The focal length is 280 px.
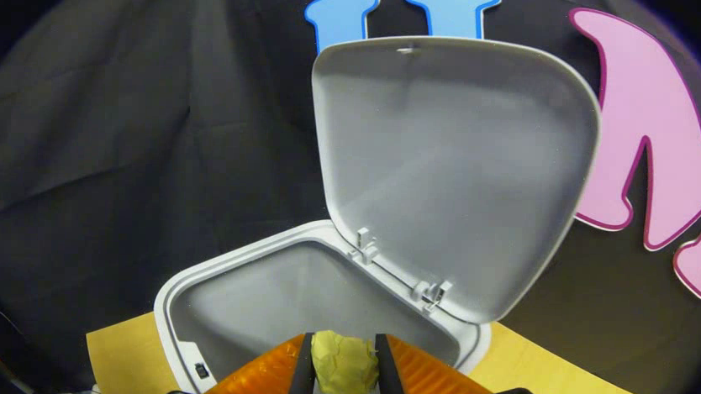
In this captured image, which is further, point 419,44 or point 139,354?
point 139,354

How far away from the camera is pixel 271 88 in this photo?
1.629ft

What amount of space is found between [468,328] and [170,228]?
88.3 centimetres

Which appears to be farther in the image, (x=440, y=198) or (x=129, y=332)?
(x=129, y=332)

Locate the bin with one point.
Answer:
(266, 296)

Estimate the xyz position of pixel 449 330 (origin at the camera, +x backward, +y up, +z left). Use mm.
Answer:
(-181, -118, -82)

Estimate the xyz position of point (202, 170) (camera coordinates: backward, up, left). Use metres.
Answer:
(-0.598, 0.083, 0.363)

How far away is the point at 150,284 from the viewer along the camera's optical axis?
893mm

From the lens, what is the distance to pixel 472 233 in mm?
173

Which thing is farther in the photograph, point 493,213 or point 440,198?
point 440,198

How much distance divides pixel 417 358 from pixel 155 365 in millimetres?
645

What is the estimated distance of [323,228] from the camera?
1.025 feet

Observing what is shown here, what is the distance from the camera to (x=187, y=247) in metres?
0.761

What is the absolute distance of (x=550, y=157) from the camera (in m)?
0.114

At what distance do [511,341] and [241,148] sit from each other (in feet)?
2.519

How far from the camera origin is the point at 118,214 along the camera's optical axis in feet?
2.489

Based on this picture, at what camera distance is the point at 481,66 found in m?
0.122

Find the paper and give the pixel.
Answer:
[345,364]

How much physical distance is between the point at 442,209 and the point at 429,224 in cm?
2.1
